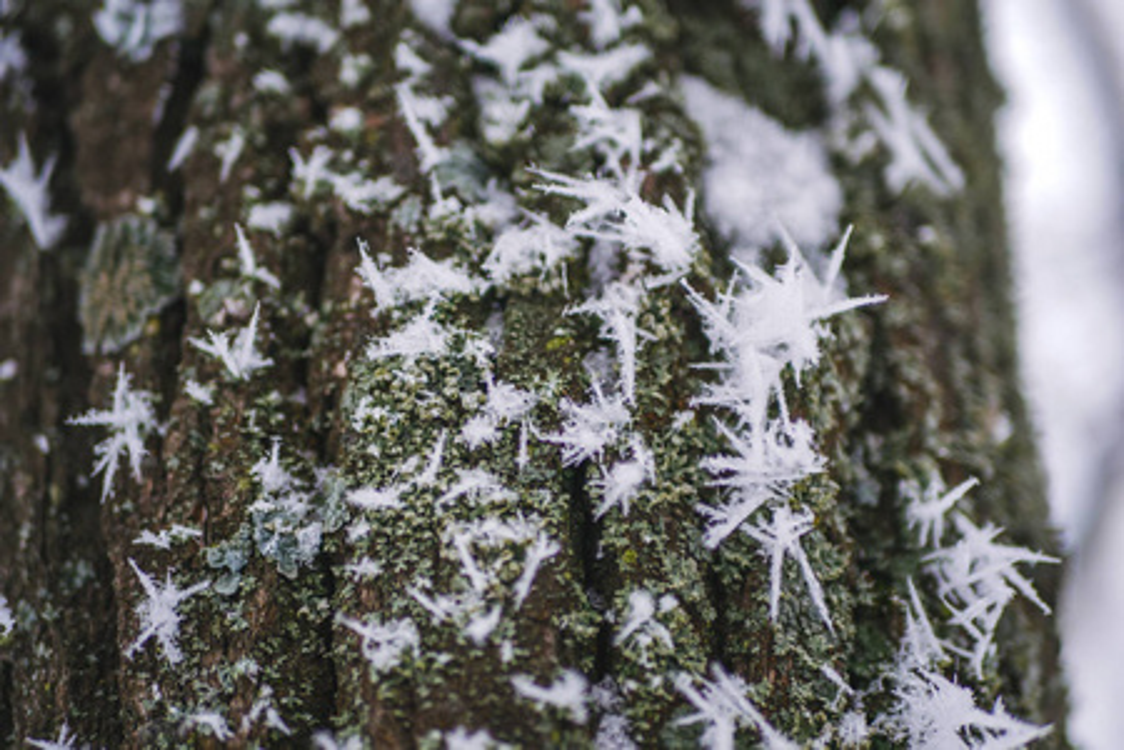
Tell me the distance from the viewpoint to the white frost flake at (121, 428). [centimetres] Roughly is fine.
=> approximately 12 centimetres
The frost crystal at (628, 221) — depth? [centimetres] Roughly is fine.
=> approximately 11 centimetres
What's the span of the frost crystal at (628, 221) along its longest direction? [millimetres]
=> approximately 24 millimetres
